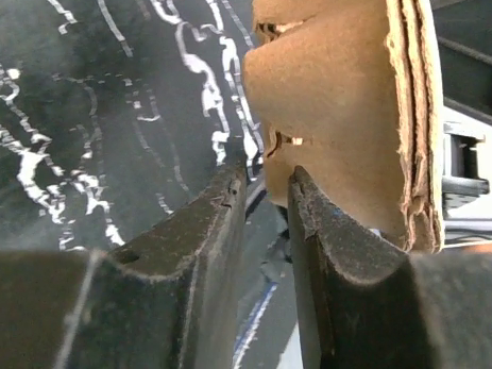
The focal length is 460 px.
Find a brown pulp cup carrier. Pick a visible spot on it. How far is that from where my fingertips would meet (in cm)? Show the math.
Where the fingertips would meet: pixel (264, 173), depth: about 14.9 cm
Brown pulp cup carrier: pixel (341, 70), depth: about 11.7 cm
Ahead = object depth - fingertip depth = 11.7 - 14.9 = -3.2 cm
Right of the fingertips: about 2.0 cm
Down from the fingertips: about -3.0 cm
Total distance = sqrt(ahead^2 + right^2 + down^2) = sqrt((-3.2)^2 + 2.0^2 + (-3.0)^2) = 4.8 cm
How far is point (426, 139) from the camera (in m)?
0.114
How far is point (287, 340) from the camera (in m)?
0.384
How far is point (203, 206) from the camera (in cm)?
10.5
